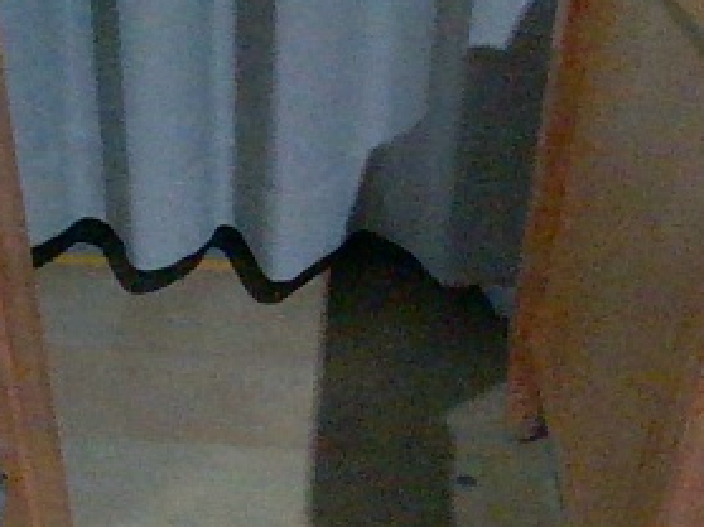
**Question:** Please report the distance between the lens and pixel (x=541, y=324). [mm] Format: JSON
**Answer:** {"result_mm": 697}

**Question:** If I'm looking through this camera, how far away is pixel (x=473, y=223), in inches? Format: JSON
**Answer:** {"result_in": 38}

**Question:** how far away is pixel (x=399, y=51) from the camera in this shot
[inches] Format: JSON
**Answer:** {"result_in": 36}

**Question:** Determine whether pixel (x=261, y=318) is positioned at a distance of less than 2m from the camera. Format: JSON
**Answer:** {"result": true}

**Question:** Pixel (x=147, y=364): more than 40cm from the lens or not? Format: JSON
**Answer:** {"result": true}

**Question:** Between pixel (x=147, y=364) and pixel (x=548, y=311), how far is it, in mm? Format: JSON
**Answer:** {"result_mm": 418}

